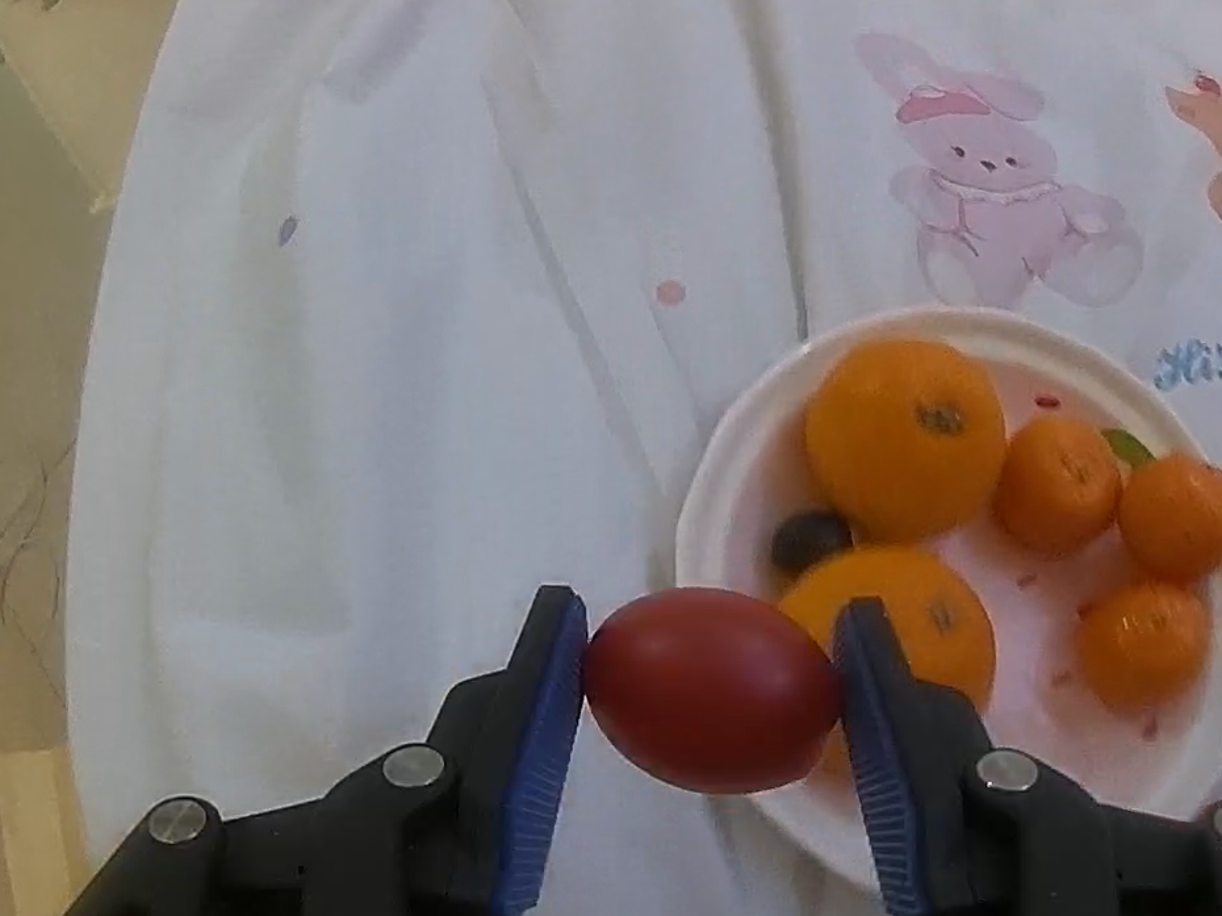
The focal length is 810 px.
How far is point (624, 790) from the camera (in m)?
0.201
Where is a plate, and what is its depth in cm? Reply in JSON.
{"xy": [1158, 762], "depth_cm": 21.2}
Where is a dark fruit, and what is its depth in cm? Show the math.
Pixel: (807, 538)
Endpoints: (771, 558), (844, 519)
Apparent size = √((844 - 771)² + (558 - 519)²) = 83 px
Physical size ≈ 2.5 cm
Depth = focal length × physical size / apparent size = 810 × 2.5 / 83 = 24.4 cm
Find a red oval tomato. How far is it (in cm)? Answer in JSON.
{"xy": [704, 685], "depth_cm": 10.4}
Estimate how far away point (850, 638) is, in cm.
10.8
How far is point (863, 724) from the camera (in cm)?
9.6
